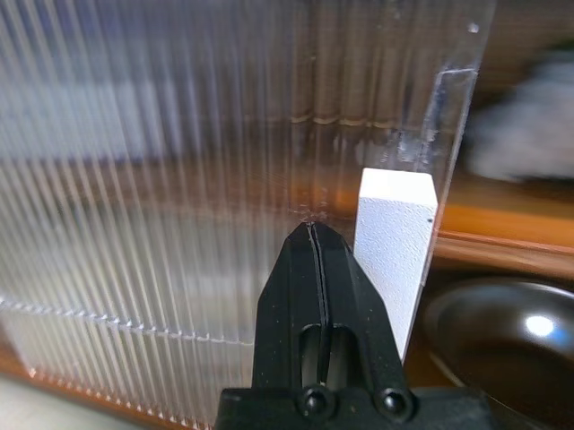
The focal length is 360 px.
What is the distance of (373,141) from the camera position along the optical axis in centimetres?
10.9

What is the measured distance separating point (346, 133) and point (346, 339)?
6.4cm

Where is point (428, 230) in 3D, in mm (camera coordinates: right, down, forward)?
(36, 4, 87)

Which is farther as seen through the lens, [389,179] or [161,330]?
[161,330]

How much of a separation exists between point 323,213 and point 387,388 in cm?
6.4

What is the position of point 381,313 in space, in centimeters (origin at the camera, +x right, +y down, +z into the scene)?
(2.2, 2.2, 7.9)

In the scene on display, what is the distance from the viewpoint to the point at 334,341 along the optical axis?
7.6 cm

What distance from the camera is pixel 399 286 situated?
0.315ft

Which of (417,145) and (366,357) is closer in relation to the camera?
(366,357)

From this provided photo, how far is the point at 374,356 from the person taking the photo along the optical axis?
69 mm

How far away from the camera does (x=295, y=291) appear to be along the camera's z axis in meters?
0.082

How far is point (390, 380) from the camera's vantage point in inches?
2.64

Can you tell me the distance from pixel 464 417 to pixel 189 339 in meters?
0.159

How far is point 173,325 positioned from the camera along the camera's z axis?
0.631 feet

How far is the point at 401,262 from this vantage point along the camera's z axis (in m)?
0.091

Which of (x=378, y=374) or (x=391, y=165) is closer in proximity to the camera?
(x=378, y=374)

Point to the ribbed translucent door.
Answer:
(162, 178)

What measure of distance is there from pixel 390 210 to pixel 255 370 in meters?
0.049
